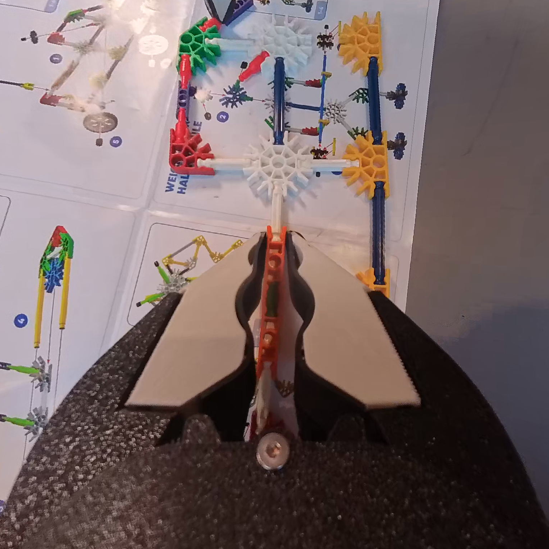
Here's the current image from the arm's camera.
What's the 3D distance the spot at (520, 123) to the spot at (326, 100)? I get 109 mm.
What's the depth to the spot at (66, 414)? The camera is 64 mm from the spot at (66, 414).
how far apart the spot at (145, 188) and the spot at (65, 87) About 80 mm apart.
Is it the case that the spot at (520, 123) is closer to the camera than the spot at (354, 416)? No
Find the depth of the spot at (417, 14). That's 168 mm.
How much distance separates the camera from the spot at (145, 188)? 160 mm or so.
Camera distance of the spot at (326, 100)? 164 mm from the camera.
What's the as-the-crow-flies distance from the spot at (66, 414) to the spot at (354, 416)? Around 61 mm, point to point.
